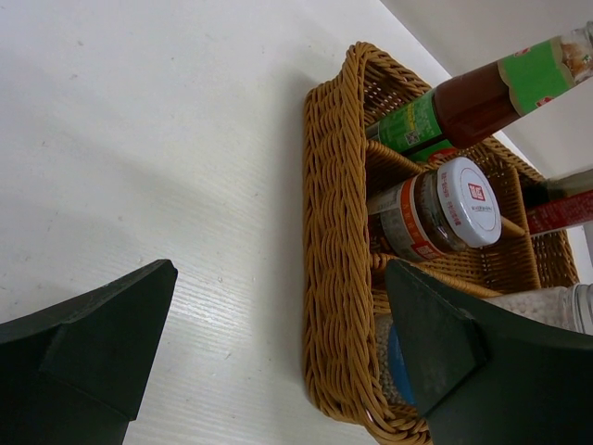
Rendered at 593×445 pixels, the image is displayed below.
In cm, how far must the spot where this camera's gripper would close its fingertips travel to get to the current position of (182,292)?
8.3

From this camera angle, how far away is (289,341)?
240 millimetres

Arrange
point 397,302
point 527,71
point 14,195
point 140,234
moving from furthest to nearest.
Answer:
1. point 527,71
2. point 140,234
3. point 14,195
4. point 397,302

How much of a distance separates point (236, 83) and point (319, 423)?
25.1 centimetres

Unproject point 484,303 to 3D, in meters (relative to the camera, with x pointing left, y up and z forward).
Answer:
(-0.051, -0.020, 0.094)

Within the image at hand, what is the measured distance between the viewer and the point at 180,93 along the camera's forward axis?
0.245 metres

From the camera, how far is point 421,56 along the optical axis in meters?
0.506

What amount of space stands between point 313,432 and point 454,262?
24.2 centimetres

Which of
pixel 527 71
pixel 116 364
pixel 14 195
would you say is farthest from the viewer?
pixel 527 71

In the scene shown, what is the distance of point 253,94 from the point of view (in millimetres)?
286

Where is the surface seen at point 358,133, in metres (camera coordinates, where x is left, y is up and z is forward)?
(-0.046, 0.063, 0.245)

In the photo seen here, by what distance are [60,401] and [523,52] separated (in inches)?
11.65

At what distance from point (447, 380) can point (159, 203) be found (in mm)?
178

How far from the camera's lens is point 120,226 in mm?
197

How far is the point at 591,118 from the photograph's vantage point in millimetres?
609

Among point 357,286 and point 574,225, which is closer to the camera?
point 357,286

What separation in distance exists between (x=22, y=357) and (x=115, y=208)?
0.465 ft

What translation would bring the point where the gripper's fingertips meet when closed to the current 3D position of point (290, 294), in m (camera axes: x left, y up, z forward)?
(-0.005, -0.030, 0.102)

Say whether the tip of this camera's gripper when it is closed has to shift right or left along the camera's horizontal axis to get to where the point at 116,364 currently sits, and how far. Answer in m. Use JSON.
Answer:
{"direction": "left", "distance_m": 0.045}

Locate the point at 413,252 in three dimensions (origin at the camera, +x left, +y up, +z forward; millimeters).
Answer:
(-86, -17, 251)

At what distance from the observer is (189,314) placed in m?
0.205

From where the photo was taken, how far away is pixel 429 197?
0.767ft

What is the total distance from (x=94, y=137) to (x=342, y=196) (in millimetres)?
152

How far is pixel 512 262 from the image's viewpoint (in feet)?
1.298

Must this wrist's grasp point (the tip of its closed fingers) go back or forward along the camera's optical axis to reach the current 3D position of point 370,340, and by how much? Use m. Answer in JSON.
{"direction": "forward", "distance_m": 0.052}

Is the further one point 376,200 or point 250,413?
point 376,200

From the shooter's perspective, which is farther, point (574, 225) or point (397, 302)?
point (574, 225)
